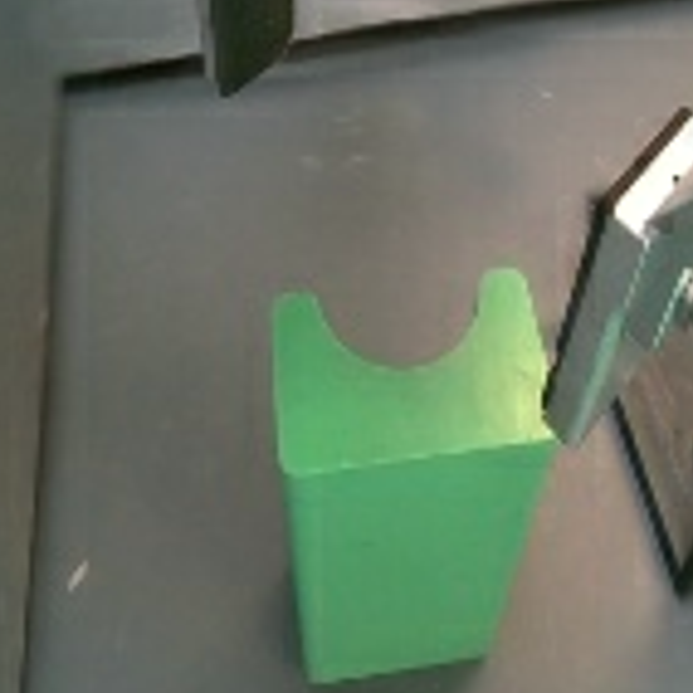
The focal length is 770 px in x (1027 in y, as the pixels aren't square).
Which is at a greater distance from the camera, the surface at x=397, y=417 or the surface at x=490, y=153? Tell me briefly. The surface at x=490, y=153 is further away.
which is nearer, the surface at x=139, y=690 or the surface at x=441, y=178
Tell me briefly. The surface at x=139, y=690, it seems.
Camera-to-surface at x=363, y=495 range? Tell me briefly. Somewhere near 16.2 cm.
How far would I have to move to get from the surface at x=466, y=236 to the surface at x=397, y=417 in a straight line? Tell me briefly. About 16.8 cm.
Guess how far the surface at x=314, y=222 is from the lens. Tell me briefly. Estimated at 32.0 cm.
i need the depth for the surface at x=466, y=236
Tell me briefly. Approximately 31.7 cm.
